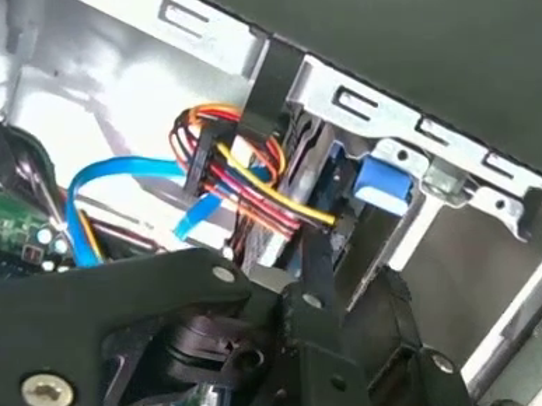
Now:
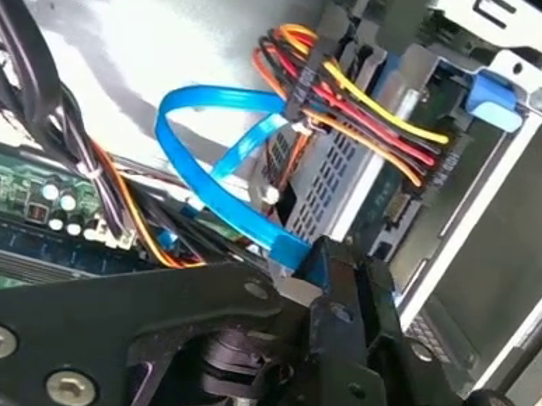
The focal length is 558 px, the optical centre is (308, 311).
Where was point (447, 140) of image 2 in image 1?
[333, 221]
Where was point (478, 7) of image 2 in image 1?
[338, 101]
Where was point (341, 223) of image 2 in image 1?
hidden
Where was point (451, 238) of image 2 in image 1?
hidden
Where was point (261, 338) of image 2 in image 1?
moved
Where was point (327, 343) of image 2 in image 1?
on the gripper
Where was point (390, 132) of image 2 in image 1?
[281, 210]
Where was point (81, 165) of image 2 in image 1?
[53, 218]
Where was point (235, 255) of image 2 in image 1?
hidden
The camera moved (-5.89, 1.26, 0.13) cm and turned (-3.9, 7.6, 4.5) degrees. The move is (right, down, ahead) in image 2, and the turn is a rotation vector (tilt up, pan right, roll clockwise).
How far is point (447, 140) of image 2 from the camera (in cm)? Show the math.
Same point in image 1: (333, 221)
Lens distortion: small
With the camera's turn undone = (333, 221) rotated by (3.9, -7.6, -4.5) degrees = (250, 182)
Shift in x = 250 − 447 = -197 px
Pixels from centre = 250 − 308 = -58 px
Depth = (focal length × move right − pixels from centre × move ahead) ÷ shift = (558 × (-5.89) − (-58) × 0.13) ÷ (-197) = (-3286.62 − (-7.54)) ÷ (-197) = -3279.08 ÷ (-197) = 16.6 cm
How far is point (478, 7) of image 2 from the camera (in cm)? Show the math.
Same point in image 1: (338, 101)
Lens distortion: small
With the camera's turn undone = (338, 101) rotated by (3.9, -7.6, -4.5) degrees = (245, 57)
Shift in x = 245 − 478 = -233 px
Pixels from centre = 245 − 308 = -63 px
Depth = (focal length × move right − pixels from centre × move ahead) ÷ shift = (558 × (-5.89) − (-63) × 0.13) ÷ (-233) = (-3286.62 − (-8.19)) ÷ (-233) = -3278.43 ÷ (-233) = 14.1 cm
